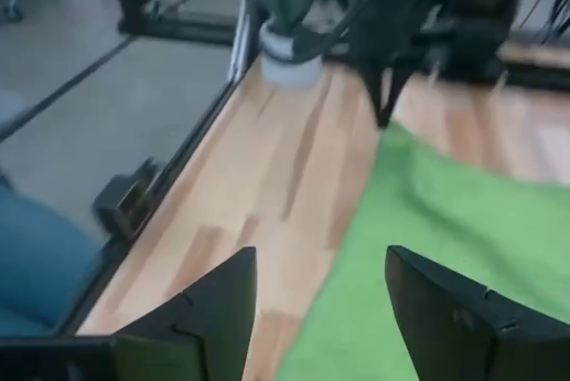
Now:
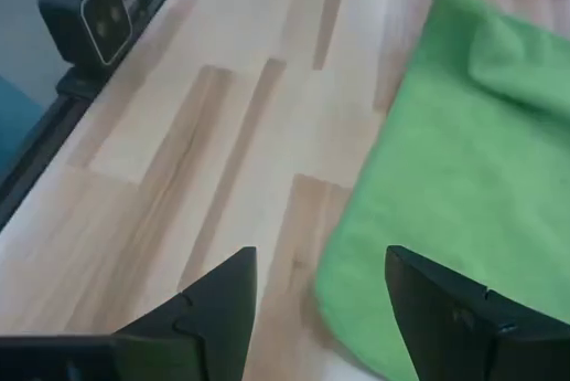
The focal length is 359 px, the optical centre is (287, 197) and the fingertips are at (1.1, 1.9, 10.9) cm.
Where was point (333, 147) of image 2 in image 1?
[291, 284]
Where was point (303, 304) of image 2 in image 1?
out of view
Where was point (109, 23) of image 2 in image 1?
[135, 209]
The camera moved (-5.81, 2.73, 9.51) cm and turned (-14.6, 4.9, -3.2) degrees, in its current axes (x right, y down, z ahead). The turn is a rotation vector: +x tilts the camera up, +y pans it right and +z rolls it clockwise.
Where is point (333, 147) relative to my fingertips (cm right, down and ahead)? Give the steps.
Same point in image 1: (291, 284)
Lens distortion: small
With the camera's turn undone = (291, 284) rotated by (14.6, -4.9, 3.2) degrees = (258, 190)
Parallax in x = 258 - 333 = -75 px
Pixels from centre = 258 - 287 = -29 px
Depth = (focal length * move right - pixels from centre * move ahead) / parallax = (359 * (-5.81) - (-29) * 9.51) / (-75) = (-2085.79 - (-275.79)) / (-75) = -1810 / (-75) = 24.1 cm
Right of the camera = (x - centre x) * depth / focal length = (333 - 287) * 24.1 / 359 = 3.1 cm
Down from the camera = (y - centre y) * depth / focal length = (147 - 197) * 24.1 / 359 = -3.4 cm
Offset = (right, down, depth) - fingertips = (3.1, -3.4, 24.1) - (1.1, 1.9, 10.9) = (2.0, -5.3, 13.2) cm
Between the fingers? no
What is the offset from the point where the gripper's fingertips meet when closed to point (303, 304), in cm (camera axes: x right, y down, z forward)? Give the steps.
Same point in image 1: out of view, so can't triangulate
Estimated depth ~ 18.6 cm
Right of the camera = (x - centre x) * depth / focal length = (303 - 287) * 18.6 / 359 = 0.8 cm
Down from the camera = (y - centre y) * depth / focal length = (304 - 197) * 18.6 / 359 = 5.5 cm
Offset = (right, down, depth) - fingertips = (0.8, 5.5, 18.6) - (1.1, 1.9, 10.9) = (-0.3, 3.6, 7.7) cm
Between the fingers? no
